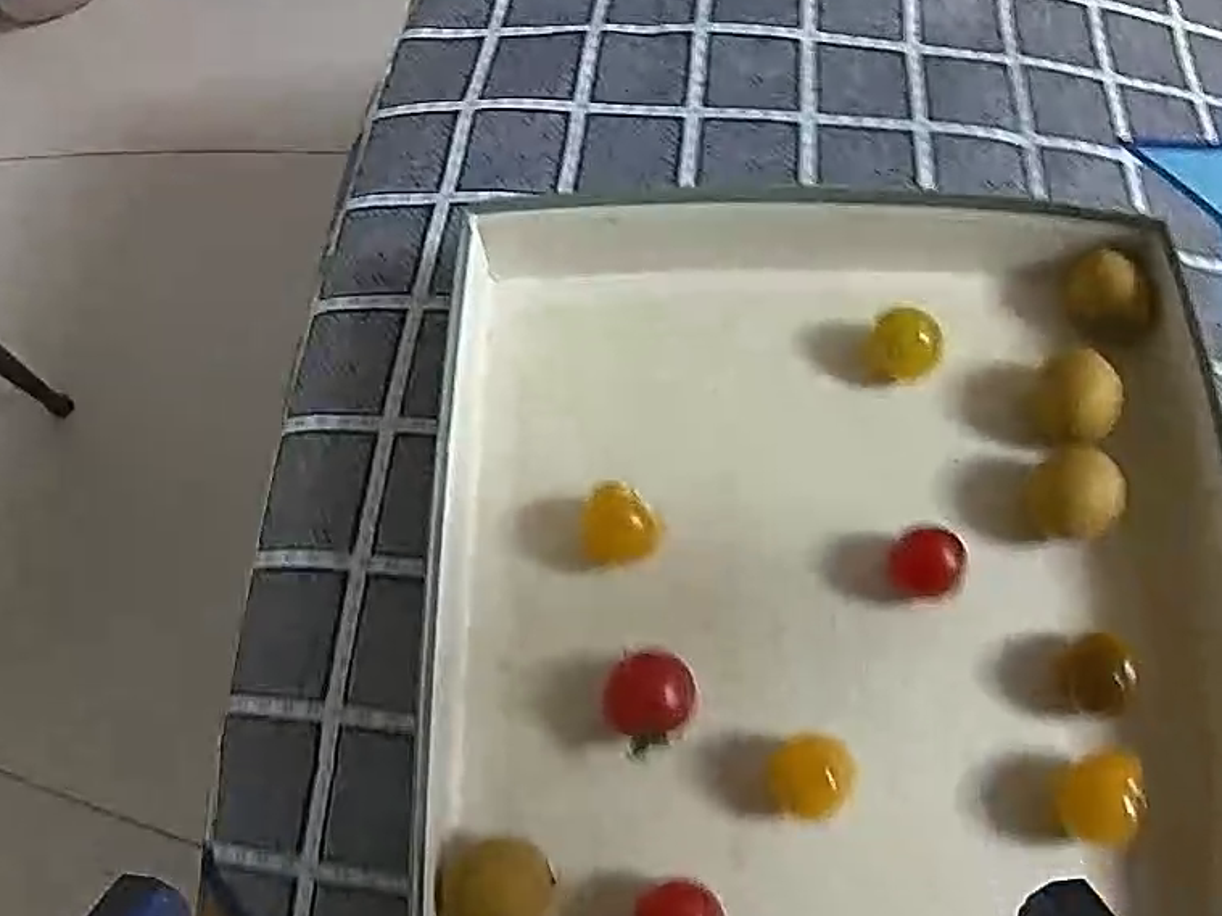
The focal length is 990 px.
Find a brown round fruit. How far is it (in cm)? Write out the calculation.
Pixel: (496, 891)
Opposite edges: (440, 890), (556, 890)
Size in the image = 556 - 440 = 116 px
True size: about 2.7 cm
Depth = focal length * true size / size in the image = 990 * 2.7 / 116 = 23.0 cm
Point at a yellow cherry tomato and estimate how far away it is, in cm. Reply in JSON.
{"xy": [810, 767], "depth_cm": 23.0}
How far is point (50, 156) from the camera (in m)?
1.088
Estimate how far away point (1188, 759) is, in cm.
23.4
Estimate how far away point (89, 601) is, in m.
0.893
